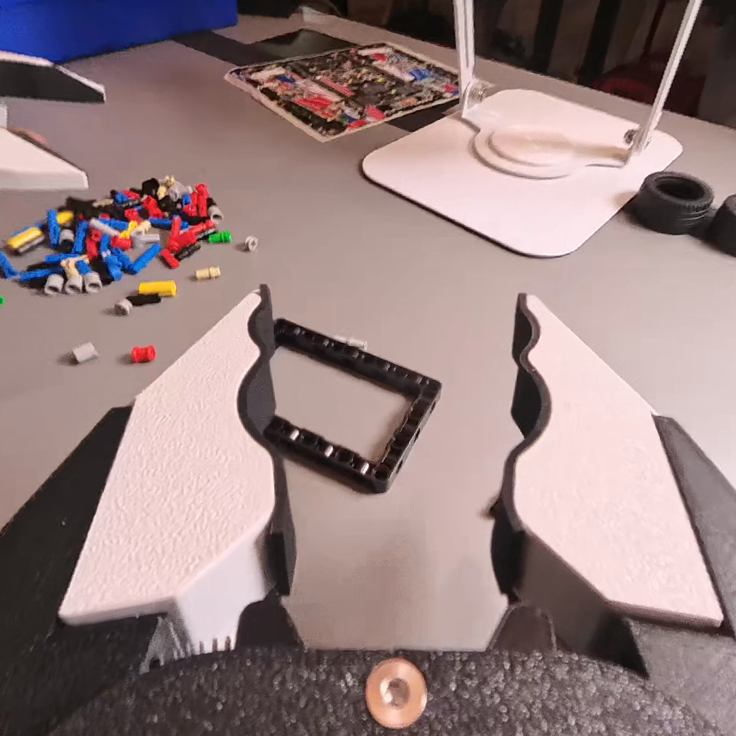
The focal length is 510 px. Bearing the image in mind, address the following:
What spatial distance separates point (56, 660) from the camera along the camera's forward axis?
0.197ft

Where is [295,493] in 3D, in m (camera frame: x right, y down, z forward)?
(-0.026, 0.047, 0.196)

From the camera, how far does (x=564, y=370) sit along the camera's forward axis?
98mm

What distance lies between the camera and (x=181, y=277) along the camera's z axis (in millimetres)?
280

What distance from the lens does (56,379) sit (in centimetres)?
23.3

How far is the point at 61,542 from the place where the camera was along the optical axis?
0.072 m

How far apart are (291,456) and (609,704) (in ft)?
0.542

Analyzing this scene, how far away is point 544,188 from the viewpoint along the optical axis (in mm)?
335

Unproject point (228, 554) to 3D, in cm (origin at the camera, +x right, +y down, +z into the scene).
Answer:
(-1.8, 2.4, 6.9)

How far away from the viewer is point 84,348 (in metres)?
0.235

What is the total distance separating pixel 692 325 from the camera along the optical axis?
252 mm

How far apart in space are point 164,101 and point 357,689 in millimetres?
491

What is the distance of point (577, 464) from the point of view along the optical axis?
7.9 cm

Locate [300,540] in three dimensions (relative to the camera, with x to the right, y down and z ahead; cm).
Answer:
(-2.3, 6.0, 18.4)
